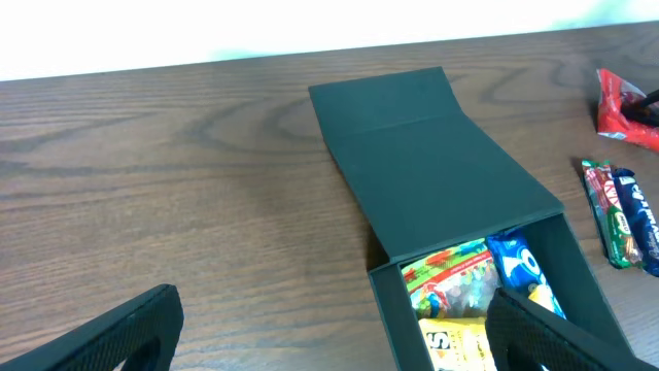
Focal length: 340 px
(1) Actual length of the colourful gummy packet at (x=623, y=253), please. No need to be exact.
Solution: 0.14 m
(2) Hey, which is nearer the camera, the colourful gummy packet at (x=623, y=253) or the red packet at (x=621, y=94)?
Solution: the colourful gummy packet
(3) For this image, determine the depth of the blue packet at (x=636, y=211). No need to be exact.
Solution: 0.42 m
